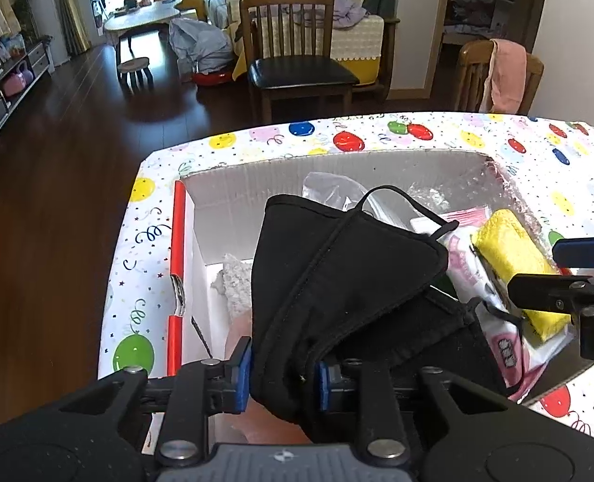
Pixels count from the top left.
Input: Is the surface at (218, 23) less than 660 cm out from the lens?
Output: Yes.
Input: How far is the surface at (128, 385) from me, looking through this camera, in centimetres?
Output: Around 7.6 cm.
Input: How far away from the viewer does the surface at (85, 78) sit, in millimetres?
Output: Around 2628 mm.
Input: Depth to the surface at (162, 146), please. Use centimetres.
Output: Around 175.3 cm.
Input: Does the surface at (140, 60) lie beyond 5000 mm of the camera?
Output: No.
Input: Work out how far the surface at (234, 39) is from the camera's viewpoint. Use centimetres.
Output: Around 192.8 cm.
